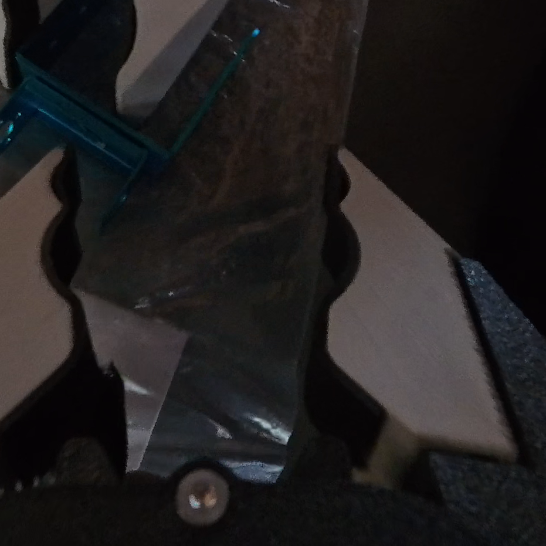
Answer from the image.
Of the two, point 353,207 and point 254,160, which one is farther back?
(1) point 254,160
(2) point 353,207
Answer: 1
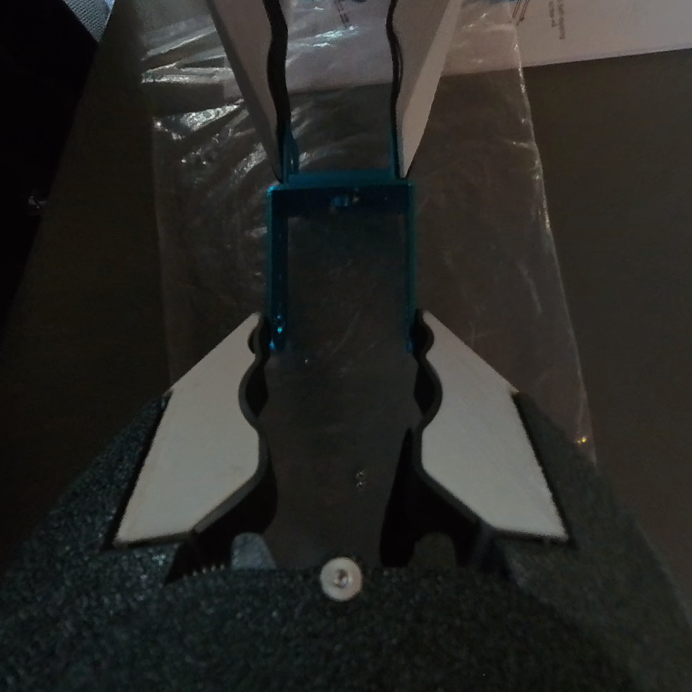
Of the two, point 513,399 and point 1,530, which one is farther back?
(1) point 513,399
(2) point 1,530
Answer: 2
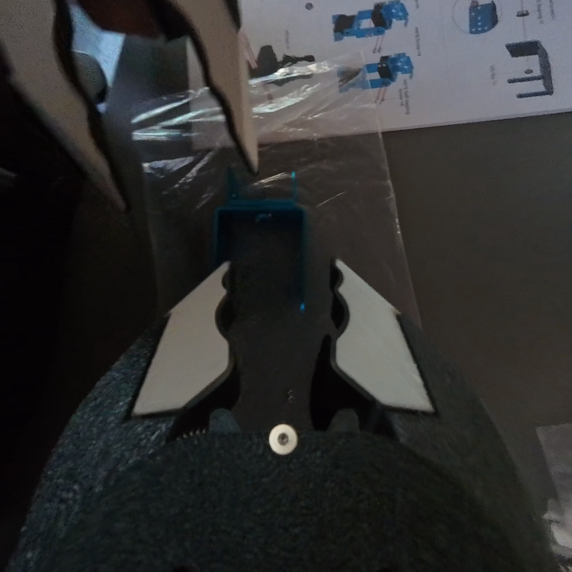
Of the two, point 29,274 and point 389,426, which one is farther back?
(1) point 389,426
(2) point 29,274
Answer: 2
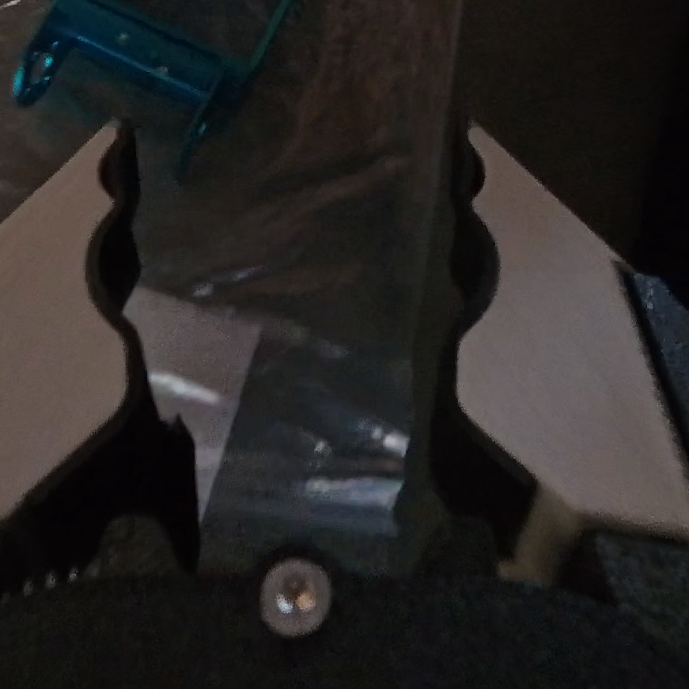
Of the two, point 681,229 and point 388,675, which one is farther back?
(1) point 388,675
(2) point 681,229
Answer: 2
